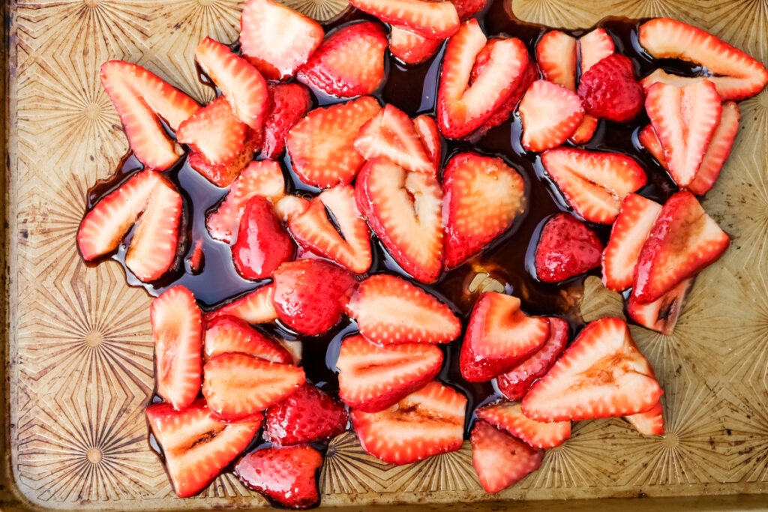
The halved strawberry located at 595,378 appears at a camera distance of 224 mm.
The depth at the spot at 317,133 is 226 mm.
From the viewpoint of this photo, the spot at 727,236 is 230 mm away.
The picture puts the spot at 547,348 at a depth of 229 mm.
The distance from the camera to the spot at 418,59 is 235 mm.
